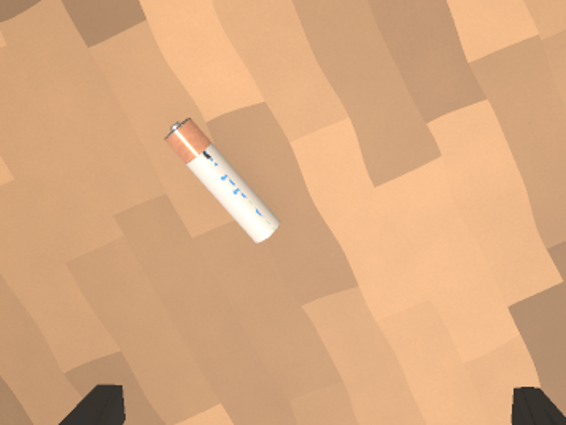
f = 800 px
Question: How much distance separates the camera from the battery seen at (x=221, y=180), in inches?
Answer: 9.7 inches

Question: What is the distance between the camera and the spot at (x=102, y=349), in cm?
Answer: 28.0 centimetres

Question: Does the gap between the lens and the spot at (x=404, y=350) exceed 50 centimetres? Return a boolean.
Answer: false

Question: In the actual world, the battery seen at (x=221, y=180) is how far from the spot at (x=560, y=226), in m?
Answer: 0.110 metres

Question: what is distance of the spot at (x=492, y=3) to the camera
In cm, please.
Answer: 23.2 centimetres

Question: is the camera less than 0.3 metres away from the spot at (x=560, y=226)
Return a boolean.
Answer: true

